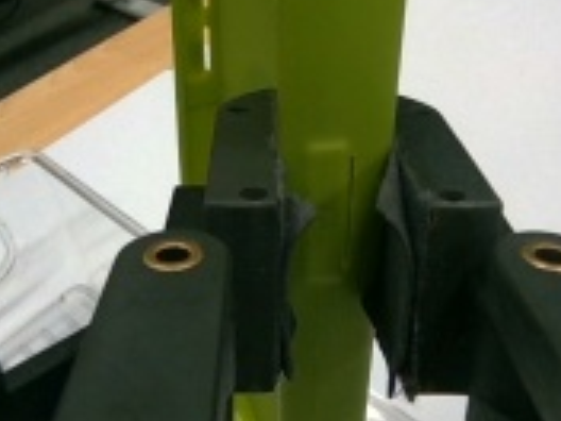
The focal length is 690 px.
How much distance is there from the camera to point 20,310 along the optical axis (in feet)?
0.948

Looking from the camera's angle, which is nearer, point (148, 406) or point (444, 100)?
point (148, 406)

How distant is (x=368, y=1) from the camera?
79 mm

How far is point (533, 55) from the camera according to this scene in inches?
15.33

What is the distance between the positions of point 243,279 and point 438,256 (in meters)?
0.023

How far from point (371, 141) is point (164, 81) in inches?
13.30

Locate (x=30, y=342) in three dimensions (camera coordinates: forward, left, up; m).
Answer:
(0.275, 0.099, -0.052)

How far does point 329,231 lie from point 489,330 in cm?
2.5

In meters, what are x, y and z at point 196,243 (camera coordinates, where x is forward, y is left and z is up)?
(0.078, 0.009, -0.004)

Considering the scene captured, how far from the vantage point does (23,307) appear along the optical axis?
0.954ft

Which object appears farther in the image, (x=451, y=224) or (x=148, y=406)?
(x=451, y=224)

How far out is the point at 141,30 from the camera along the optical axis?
0.500 m

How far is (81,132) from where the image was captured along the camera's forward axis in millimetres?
382

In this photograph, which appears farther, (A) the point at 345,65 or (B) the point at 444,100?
(B) the point at 444,100

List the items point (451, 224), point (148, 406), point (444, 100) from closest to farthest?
1. point (148, 406)
2. point (451, 224)
3. point (444, 100)

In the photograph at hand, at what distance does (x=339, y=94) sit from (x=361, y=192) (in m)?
0.015

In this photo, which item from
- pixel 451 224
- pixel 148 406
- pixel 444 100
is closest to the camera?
pixel 148 406

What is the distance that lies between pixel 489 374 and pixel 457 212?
0.020m

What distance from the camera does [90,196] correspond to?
236 millimetres

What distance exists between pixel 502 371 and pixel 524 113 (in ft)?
0.976

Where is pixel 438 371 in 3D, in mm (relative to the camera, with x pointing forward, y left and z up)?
(89, -20, -20)

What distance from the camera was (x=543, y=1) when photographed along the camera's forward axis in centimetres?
43.1

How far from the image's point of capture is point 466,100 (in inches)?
14.35
